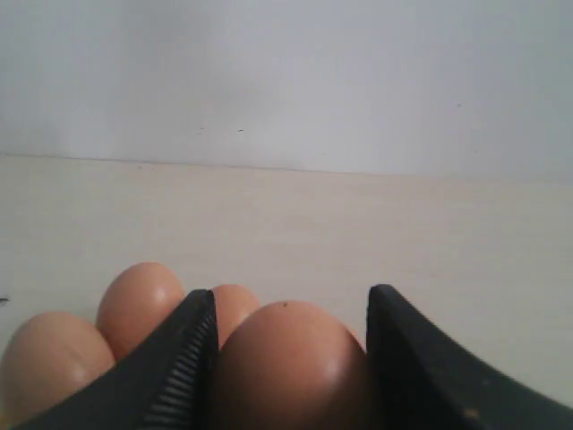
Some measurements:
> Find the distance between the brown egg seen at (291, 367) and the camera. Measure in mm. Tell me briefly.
88mm.
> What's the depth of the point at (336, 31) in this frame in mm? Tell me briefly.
About 396mm.
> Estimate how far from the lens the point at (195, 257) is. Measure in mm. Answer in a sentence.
It's about 338mm away.
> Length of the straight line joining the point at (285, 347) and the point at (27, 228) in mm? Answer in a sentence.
I get 341mm.
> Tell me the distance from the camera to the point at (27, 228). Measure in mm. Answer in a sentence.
It's about 361mm away.
